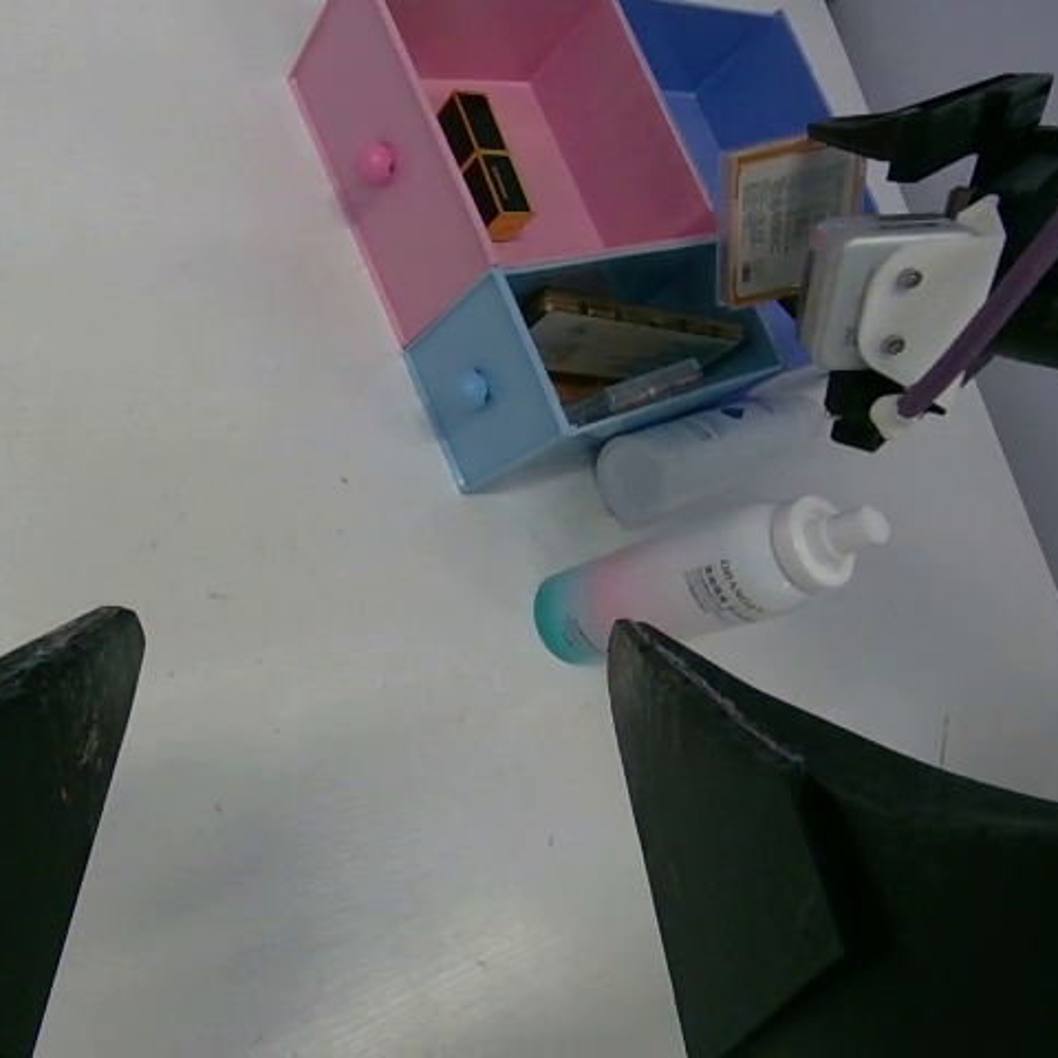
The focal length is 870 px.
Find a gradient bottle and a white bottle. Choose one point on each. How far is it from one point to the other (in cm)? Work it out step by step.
Gradient bottle: pixel (702, 583), depth ≈ 32.1 cm
White bottle: pixel (668, 466), depth ≈ 41.5 cm
Offset in the image plane ≈ 5.4 cm
Depth offset = 41.5 - 32.1 = 9.4 cm
Total distance = √(offset in the image plane² + depth offset²) = √(5.4² + 9.4²) = 10.8 cm
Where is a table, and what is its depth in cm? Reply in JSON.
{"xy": [31, 333], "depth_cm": 32.1}
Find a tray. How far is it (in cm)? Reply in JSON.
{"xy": [402, 230], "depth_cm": 38.5}
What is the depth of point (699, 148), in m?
0.58
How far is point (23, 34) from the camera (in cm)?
35.4
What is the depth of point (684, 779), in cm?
11.0
